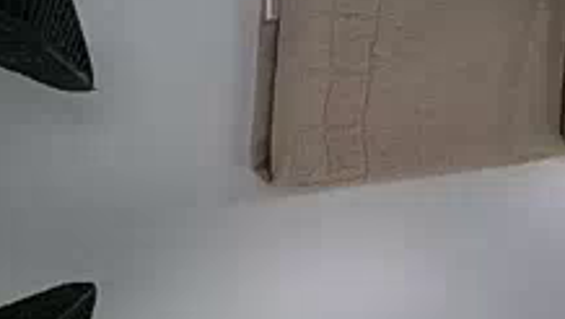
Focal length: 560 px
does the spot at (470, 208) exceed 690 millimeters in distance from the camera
no
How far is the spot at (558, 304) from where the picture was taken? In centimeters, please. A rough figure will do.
54 centimeters
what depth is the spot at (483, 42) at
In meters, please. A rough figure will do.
0.37 meters
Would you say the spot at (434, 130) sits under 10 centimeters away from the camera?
no
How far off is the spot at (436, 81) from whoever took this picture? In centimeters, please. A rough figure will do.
35 centimeters
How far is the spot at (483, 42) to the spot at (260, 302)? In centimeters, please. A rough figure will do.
22 centimeters
